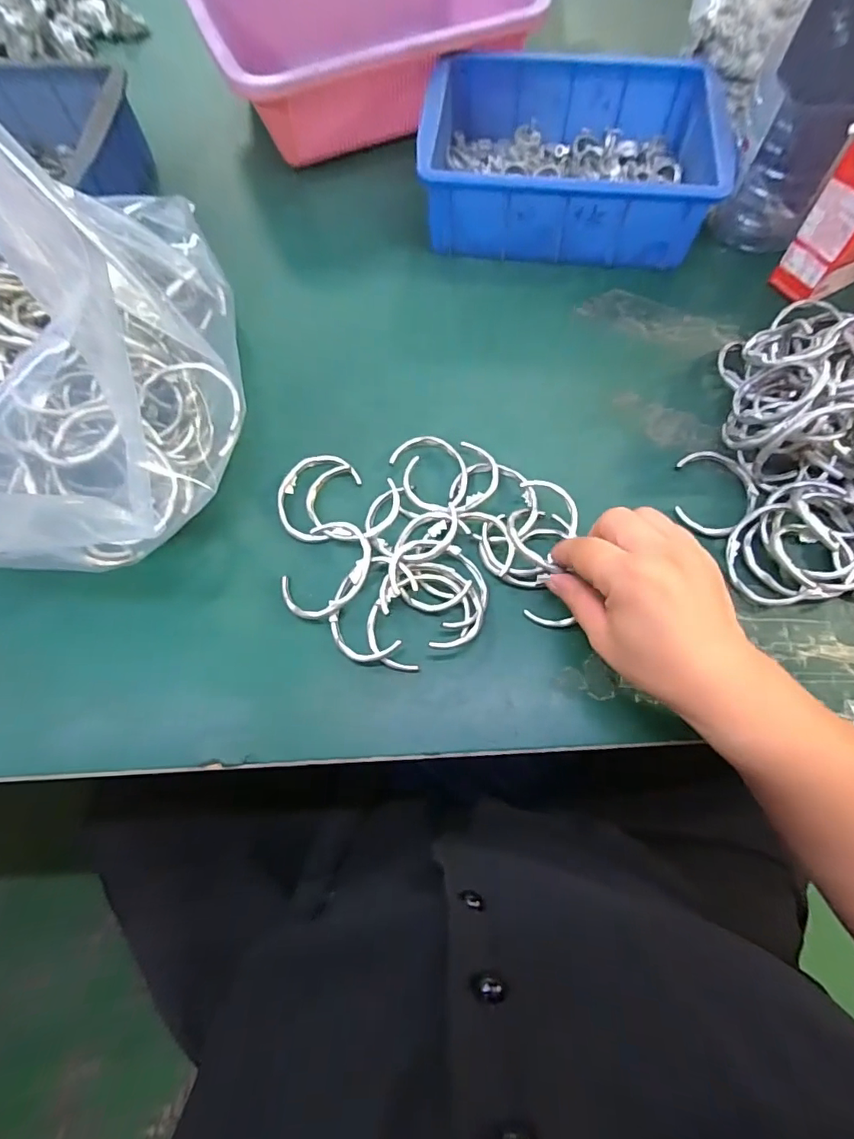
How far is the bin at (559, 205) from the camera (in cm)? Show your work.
Opposite edges: (416, 149), (739, 163)
True size ≈ 28.2 cm
Apparent size = sqrt((739 - 416)^2 + (163 - 149)^2) = 323 px
Focal length ≈ 510 px
Distance = focal length * true size / apparent size = 510 * 28.2 / 323 = 44.5 cm
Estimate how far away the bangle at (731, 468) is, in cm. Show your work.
Opposite edges: (714, 451), (714, 539)
True size ≈ 6.2 cm
Apparent size = 539 - 451 = 88 px
Distance = focal length * true size / apparent size = 510 * 6.2 / 88 = 35.9 cm
